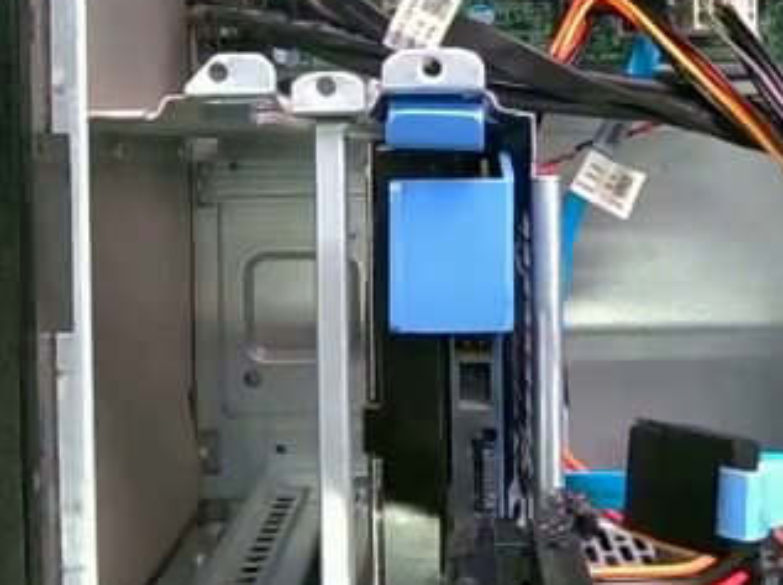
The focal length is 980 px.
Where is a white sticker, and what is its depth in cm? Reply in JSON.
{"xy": [611, 186], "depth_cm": 26.7}
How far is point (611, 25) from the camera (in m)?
0.292
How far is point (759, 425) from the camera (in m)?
0.324
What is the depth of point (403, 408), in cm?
17.0
